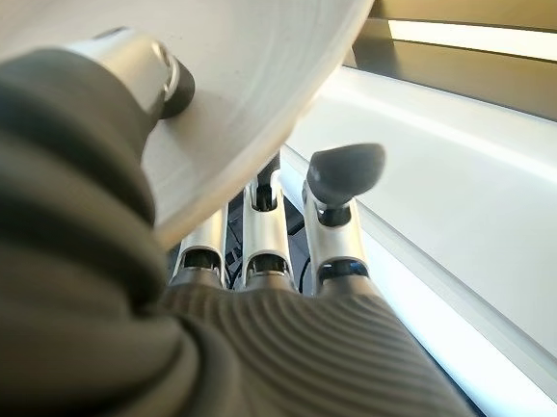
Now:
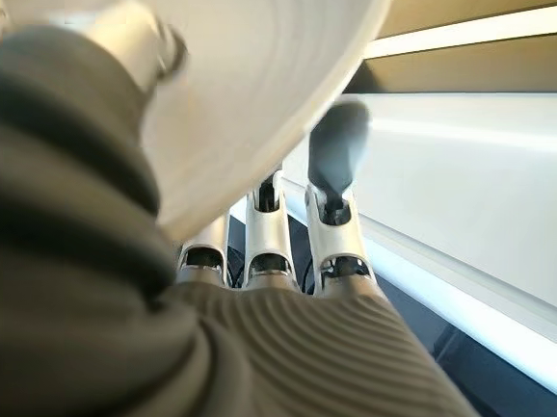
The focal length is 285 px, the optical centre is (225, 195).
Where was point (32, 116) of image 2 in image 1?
on the gripper
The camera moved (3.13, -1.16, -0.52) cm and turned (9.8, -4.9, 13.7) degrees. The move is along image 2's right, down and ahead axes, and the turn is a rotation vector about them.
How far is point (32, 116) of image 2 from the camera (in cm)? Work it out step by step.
Same point in image 1: it moves with the camera, so can't triangulate
Depth by eye ≈ 4.8 cm
